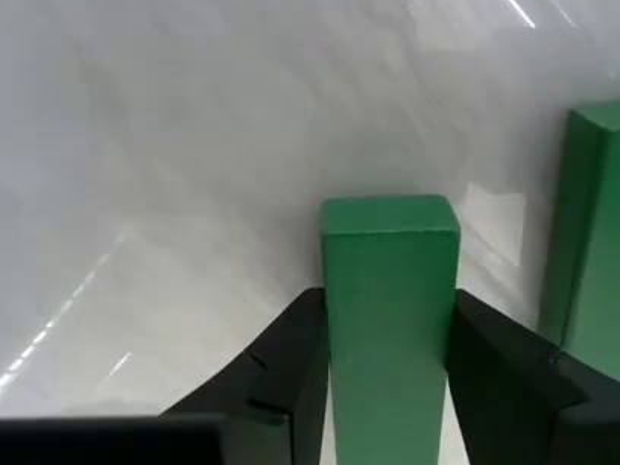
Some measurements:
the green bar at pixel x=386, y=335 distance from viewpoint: 0.097 m
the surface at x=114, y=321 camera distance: 0.128 m
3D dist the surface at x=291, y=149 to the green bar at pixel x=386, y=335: 0.043 m
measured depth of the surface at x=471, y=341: 0.086 m
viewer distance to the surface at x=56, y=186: 0.111 m
